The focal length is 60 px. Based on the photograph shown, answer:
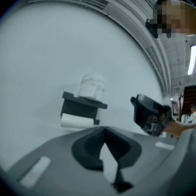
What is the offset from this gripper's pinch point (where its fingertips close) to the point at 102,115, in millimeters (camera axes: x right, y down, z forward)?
(6, 49, 213)

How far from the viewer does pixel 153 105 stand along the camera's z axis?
0.129 metres

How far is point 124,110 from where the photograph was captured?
404 millimetres

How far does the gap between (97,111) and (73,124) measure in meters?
0.158

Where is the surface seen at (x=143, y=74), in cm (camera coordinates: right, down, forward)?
(64.6, -34.9, 65.9)

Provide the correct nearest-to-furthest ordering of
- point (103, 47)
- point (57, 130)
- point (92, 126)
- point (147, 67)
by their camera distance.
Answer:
point (92, 126) → point (57, 130) → point (103, 47) → point (147, 67)

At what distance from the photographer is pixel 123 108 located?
40.2 centimetres

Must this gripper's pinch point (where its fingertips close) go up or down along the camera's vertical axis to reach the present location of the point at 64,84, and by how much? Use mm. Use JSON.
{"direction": "up", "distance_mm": 115}

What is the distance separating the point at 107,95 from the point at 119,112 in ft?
0.507

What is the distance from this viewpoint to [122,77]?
0.429 m

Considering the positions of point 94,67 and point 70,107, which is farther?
point 94,67

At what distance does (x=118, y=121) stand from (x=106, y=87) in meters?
0.246

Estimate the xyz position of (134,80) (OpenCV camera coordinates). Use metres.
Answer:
(0.386, -0.191, 0.521)

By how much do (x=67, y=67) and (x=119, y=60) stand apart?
17.35 inches

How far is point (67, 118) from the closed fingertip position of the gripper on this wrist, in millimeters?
121

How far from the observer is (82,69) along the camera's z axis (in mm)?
293

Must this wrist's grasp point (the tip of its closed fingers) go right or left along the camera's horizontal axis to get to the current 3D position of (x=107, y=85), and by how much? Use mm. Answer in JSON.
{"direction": "right", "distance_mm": 41}

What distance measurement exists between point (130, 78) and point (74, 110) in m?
0.531

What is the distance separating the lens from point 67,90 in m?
0.254

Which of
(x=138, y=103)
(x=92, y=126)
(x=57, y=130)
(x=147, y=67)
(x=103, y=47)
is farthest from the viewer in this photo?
(x=147, y=67)

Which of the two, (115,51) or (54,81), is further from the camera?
(115,51)

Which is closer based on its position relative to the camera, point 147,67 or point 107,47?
point 107,47

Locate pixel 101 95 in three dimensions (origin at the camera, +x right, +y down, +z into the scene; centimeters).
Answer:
(1.3, -1.0, 20.4)

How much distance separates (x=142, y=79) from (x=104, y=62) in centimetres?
60.6

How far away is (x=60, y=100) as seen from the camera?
0.236 m

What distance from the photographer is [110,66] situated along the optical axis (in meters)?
0.385

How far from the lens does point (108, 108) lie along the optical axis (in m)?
0.341
